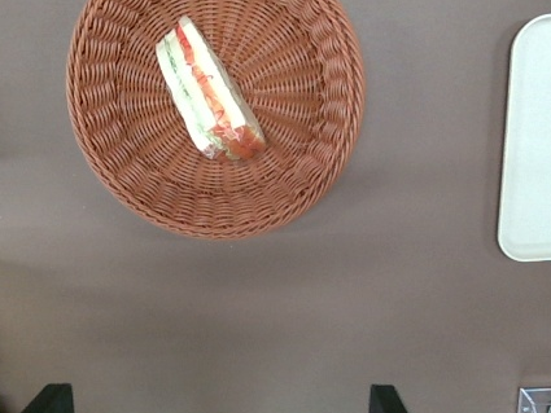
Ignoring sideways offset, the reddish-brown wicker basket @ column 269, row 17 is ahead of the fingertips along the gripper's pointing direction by 384 mm.
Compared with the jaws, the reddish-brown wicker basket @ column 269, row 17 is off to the right.
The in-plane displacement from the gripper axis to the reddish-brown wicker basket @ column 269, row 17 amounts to 21 mm to the right and 209 mm up.
